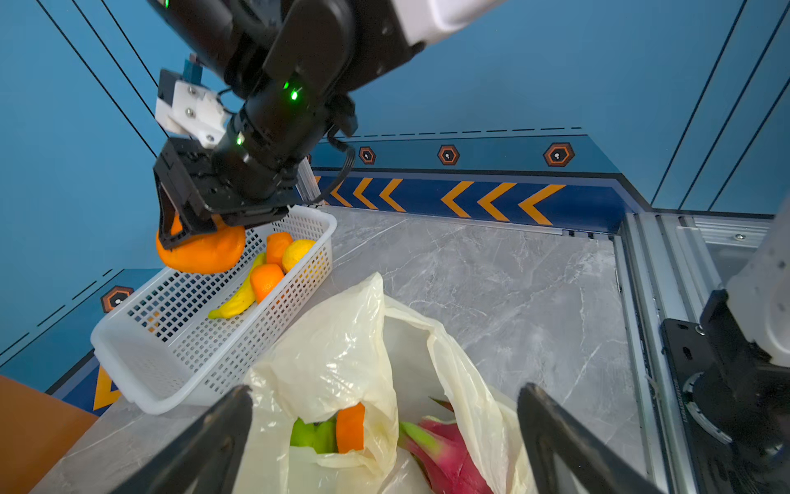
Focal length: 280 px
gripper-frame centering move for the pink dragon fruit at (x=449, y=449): 5.8 cm right / 17.4 cm down
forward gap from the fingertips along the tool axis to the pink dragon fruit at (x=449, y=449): 7.9 cm
